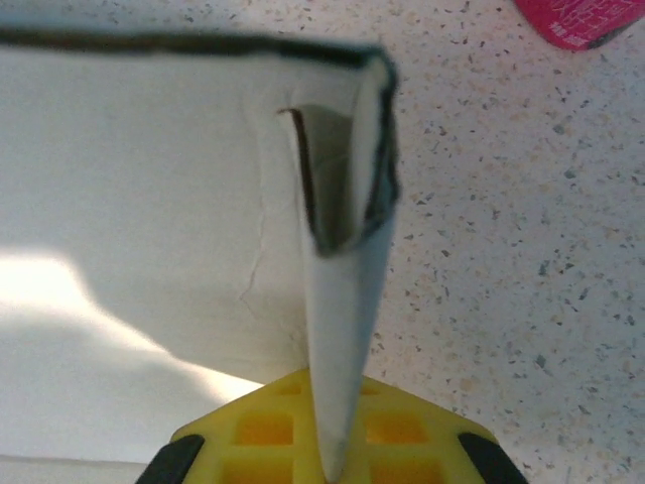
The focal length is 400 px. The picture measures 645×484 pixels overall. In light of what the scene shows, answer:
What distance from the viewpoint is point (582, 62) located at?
0.15 m

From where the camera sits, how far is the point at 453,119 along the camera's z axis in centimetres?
14.6

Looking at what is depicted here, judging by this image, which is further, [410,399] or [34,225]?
[34,225]

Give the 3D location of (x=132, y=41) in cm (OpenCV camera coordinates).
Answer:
(-7.4, -7.9, 15.1)

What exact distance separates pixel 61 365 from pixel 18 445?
0.03 m

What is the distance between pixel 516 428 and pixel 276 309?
0.09m

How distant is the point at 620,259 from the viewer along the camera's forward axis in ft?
0.45

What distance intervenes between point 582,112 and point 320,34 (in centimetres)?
10.2

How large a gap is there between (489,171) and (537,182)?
1.8 centimetres

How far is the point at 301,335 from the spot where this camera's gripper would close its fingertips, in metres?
0.04

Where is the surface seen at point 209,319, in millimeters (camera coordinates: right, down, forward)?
(-39, 25, 134)

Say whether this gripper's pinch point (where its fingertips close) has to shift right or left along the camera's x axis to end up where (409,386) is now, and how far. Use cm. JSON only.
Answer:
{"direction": "right", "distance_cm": 2.8}

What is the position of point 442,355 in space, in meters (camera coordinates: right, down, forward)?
(0.041, 0.037, 0.135)

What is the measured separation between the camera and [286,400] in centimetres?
7.5

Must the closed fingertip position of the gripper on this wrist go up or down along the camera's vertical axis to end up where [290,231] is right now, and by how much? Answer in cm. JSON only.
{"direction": "up", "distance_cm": 4.0}

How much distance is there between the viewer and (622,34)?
0.490 ft

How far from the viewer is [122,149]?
141 millimetres

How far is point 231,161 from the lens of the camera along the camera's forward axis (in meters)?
0.14

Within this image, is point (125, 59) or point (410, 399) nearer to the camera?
point (410, 399)

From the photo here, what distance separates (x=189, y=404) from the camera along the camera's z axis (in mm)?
130

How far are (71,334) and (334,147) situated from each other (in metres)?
0.11

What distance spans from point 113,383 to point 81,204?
0.06 meters

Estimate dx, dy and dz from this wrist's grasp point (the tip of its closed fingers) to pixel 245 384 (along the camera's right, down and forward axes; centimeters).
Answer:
(-2.8, 1.2, 3.8)

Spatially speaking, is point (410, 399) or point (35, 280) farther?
point (35, 280)

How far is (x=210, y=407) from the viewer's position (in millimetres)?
130
